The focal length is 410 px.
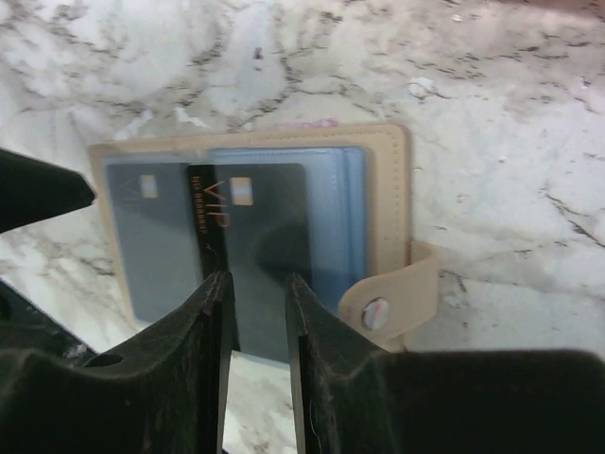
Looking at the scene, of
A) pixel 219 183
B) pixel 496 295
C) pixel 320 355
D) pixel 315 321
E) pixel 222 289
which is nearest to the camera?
pixel 320 355

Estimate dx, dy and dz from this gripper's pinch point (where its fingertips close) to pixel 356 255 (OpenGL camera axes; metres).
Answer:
(0.035, 0.009, -0.001)

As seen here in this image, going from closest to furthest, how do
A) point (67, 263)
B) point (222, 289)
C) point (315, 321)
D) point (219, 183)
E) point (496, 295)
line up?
1. point (315, 321)
2. point (222, 289)
3. point (496, 295)
4. point (219, 183)
5. point (67, 263)

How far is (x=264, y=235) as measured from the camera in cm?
16.1

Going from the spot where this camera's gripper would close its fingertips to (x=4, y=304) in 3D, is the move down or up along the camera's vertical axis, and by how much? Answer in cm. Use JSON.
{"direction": "down", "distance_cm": 4.1}

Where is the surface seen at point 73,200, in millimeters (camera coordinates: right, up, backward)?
(-87, 10, -149)

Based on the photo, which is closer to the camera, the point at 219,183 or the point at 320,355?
the point at 320,355

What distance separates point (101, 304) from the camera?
246mm

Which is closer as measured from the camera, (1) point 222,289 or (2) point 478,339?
(1) point 222,289

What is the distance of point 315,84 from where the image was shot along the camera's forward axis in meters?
0.148

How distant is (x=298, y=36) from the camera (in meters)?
0.145

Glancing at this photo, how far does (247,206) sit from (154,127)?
0.066 m

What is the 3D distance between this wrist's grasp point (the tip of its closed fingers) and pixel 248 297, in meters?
0.028

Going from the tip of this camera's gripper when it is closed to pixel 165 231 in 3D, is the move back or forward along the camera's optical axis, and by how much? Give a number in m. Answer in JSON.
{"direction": "forward", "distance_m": 0.039}

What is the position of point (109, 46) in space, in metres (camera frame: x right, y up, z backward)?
(-0.090, 0.084, -0.184)

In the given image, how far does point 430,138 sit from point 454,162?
0.011 metres

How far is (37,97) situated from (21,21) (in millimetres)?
39

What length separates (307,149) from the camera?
0.146 metres

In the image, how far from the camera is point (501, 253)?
0.137m

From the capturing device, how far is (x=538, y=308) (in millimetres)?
137

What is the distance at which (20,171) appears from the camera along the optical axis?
0.136m

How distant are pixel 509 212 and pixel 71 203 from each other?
0.504 feet

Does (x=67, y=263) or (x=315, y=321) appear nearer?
(x=315, y=321)

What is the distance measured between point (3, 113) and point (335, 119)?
0.215 metres

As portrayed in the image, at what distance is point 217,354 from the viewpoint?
10.7 cm

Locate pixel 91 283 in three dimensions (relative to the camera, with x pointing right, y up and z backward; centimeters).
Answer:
(-13.2, -3.5, -24.5)

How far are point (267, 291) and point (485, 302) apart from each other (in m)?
0.081
